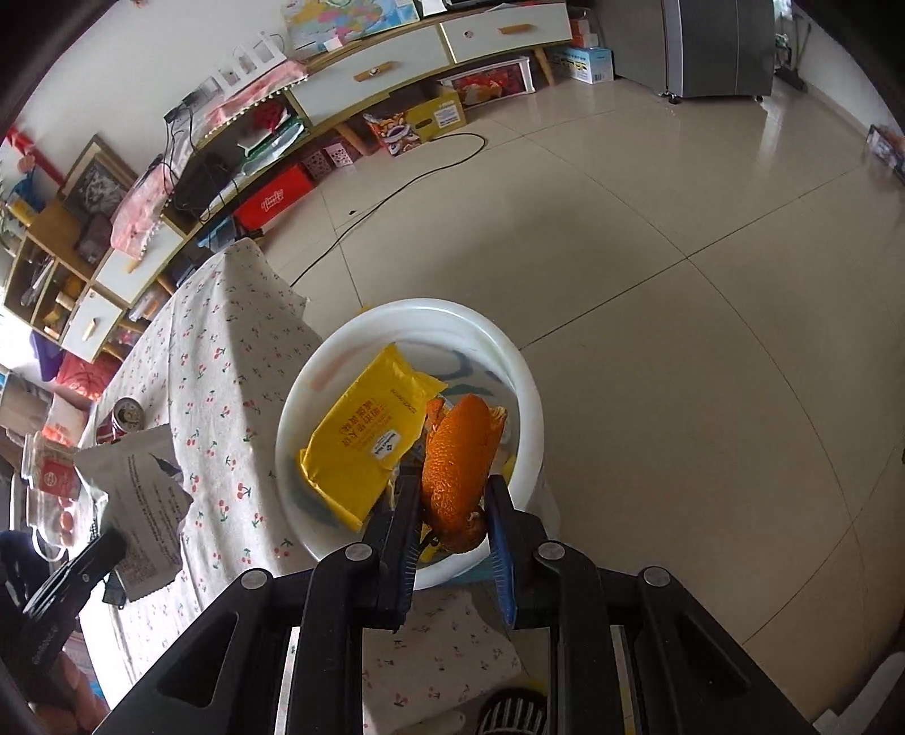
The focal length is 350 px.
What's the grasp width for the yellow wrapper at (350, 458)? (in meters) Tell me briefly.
About 0.060 m.

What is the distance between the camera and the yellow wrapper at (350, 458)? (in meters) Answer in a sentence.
The yellow wrapper at (350, 458) sits about 0.234 m away.

